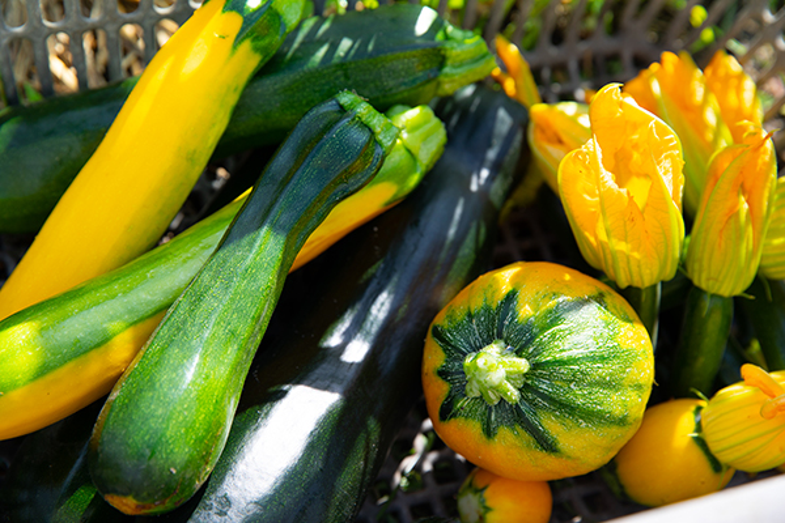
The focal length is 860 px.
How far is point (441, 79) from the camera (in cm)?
42.6
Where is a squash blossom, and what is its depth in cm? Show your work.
Pixel: (627, 191)
Edges: (614, 84), (637, 285)
Size in the image = √((637 − 614)² + (285 − 84)²) = 202 px
Real size ≈ 8.5 cm
Depth = focal length × real size / size in the image = 860 × 8.5 / 202 = 36.2 cm
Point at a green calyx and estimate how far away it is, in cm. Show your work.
Pixel: (495, 374)
Edges: (463, 368), (522, 379)
Size in the image = √((522 − 463)² + (379 − 368)²) = 60 px
Real size ≈ 2.3 cm
Depth = focal length × real size / size in the image = 860 × 2.3 / 60 = 33.0 cm
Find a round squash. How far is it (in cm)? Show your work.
Pixel: (538, 371)
Edges: (423, 374), (653, 369)
Size in the image = √((653 − 423)² + (374 − 369)²) = 230 px
Real size ≈ 9.4 cm
Depth = focal length × real size / size in the image = 860 × 9.4 / 230 = 35.1 cm
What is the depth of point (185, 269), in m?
0.349
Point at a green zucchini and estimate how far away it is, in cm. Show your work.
Pixel: (225, 315)
Edges: (111, 504), (359, 100)
Size in the image = √((359 − 111)² + (504 − 100)²) = 474 px
Real size ≈ 17.4 cm
Depth = focal length × real size / size in the image = 860 × 17.4 / 474 = 31.6 cm
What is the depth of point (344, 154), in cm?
35.2
